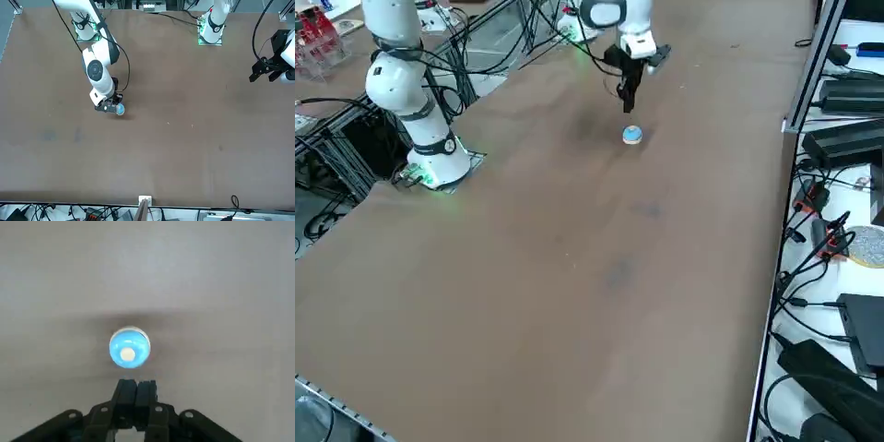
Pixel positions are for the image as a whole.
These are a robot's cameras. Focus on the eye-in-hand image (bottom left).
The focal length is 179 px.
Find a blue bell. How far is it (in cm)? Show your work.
Position in the image: (129, 353)
Edge pixels: (129, 326), (129, 368)
Size in the image = 368 - 326 = 42 px
True size: about 6.3 cm
Distance = focal length * true size / size in the image = 179 * 6.3 / 42 = 26.9 cm
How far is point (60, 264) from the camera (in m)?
0.255
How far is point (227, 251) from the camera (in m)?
0.255
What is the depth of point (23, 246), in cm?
24.9
